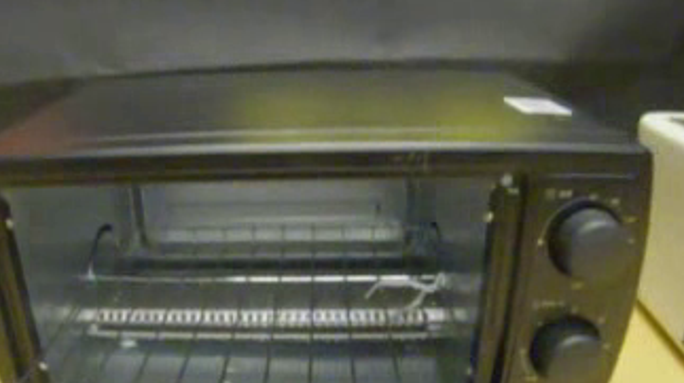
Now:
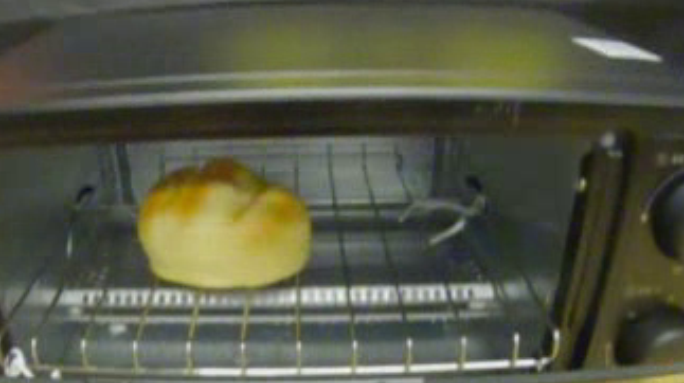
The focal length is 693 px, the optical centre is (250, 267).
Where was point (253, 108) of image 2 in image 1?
[246, 158]
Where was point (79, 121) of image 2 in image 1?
[99, 168]
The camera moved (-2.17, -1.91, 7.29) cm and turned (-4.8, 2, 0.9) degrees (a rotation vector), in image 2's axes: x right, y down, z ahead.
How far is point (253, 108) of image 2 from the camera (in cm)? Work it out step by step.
Match in image 1: (246, 158)
Lens distortion: too large to triangulate
Depth ≈ 21.4 cm
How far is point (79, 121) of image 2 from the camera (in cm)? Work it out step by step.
Match in image 1: (99, 168)
Lens distortion: too large to triangulate
Depth ≈ 21.9 cm
